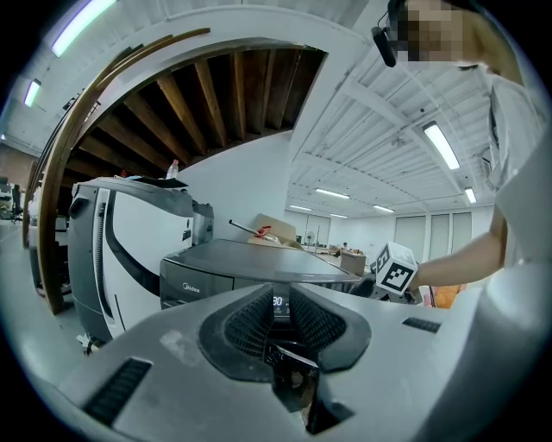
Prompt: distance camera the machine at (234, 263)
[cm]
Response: 35.9cm

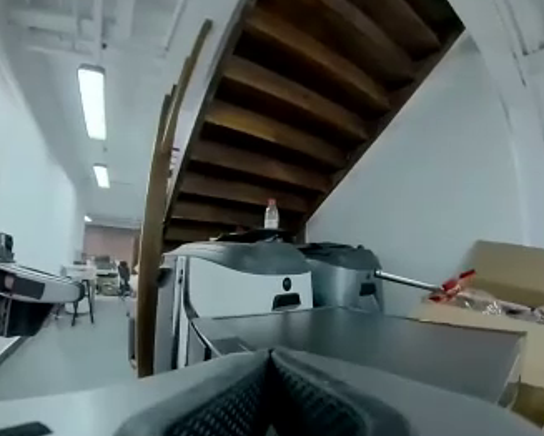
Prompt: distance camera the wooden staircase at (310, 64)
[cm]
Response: 125.0cm

